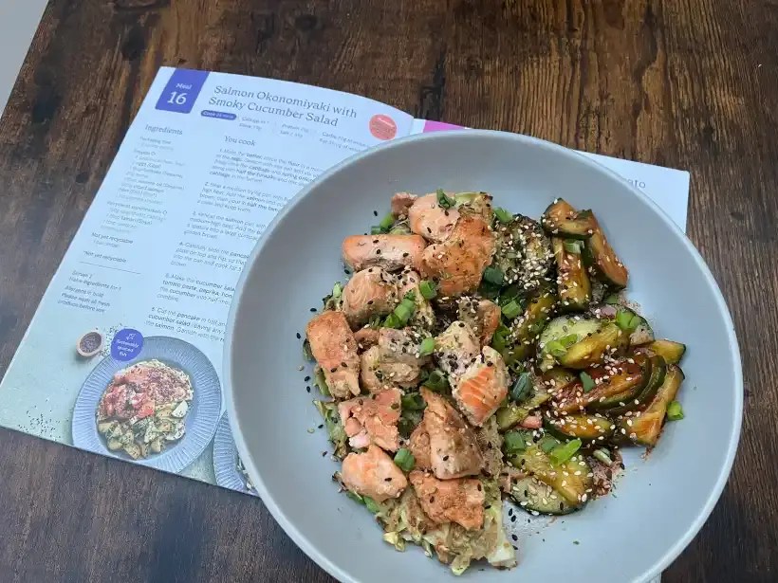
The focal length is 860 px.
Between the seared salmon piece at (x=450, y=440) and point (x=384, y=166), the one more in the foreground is the seared salmon piece at (x=450, y=440).
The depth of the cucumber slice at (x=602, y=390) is 39 cm.
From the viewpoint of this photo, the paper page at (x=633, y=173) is 48 cm away.
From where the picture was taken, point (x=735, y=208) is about 48 cm away.
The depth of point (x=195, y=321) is 45 cm.
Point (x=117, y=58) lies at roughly 53 cm from the camera.
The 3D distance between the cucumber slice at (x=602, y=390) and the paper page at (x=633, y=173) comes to 15 cm.
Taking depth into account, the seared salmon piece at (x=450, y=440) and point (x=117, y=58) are 33 cm apart.
